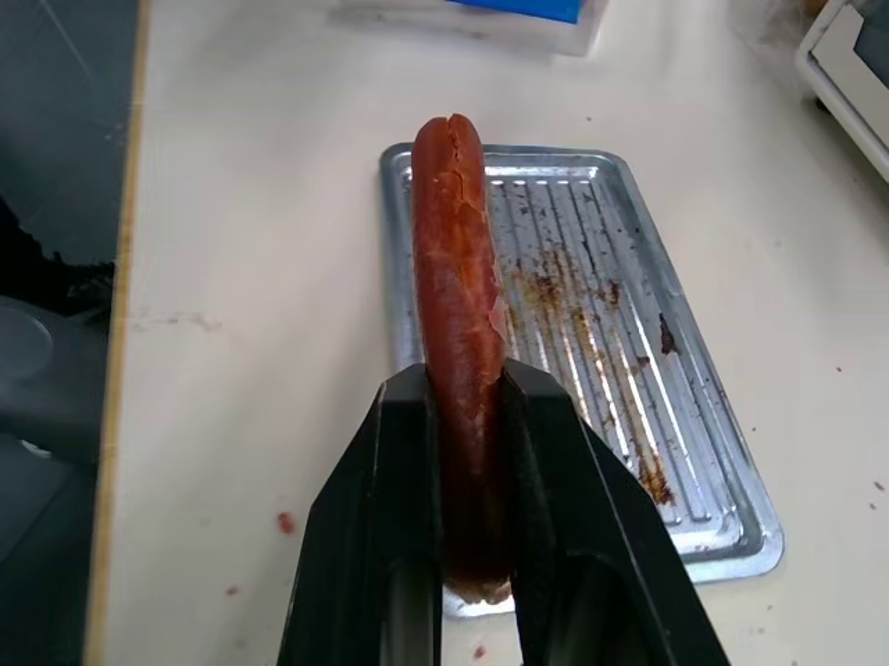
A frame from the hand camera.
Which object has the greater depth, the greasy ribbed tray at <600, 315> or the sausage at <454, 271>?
the greasy ribbed tray
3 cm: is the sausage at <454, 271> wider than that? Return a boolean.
false
